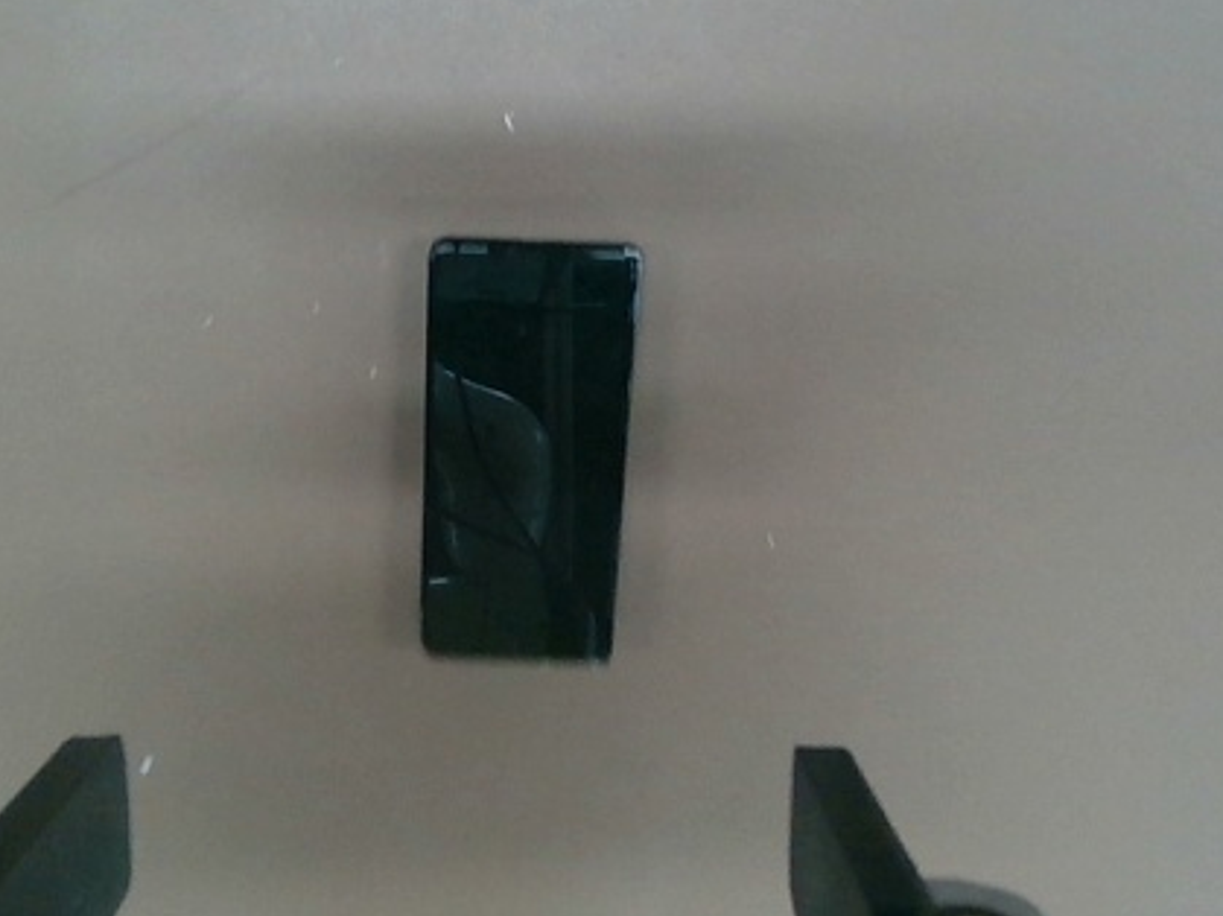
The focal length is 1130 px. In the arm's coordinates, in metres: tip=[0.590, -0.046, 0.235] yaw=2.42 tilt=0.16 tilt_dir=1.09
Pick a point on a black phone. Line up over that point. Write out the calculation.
Black phone: pixel (526, 319)
Spot straight below the gripper: (479, 356)
Offset right in the image ≈ 0.017 m
Offset up in the image ≈ 0.012 m
Image right, in the arm's axes = (cos(yaw), sin(yaw)) = (cos(2.42), sin(2.42)) = (-0.751, 0.661)
Image up, in the arm's axes = (-sin(yaw), cos(yaw)) = (-0.661, -0.751)
Move = offset right × image right + offset up × image up = 0.017 × (-0.751, 0.661) + 0.012 × (-0.661, -0.751) = (-0.021, 0.002) m
New position = tip + move = (0.590, -0.046) + (-0.021, 0.002) = (0.569, -0.044) m
Length of the move = √((-0.021)² + 0.002²) = 0.021 m
Lined up already (within 0.02 m)? 0.021 ≥ 0.02, so no
